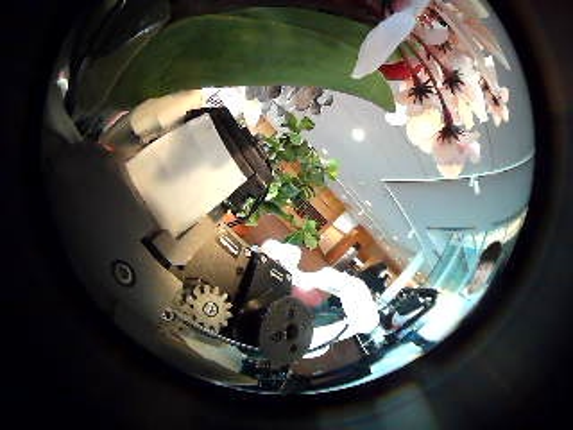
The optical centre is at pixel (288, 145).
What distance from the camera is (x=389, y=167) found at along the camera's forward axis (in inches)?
81.68

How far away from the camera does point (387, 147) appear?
6.148 ft
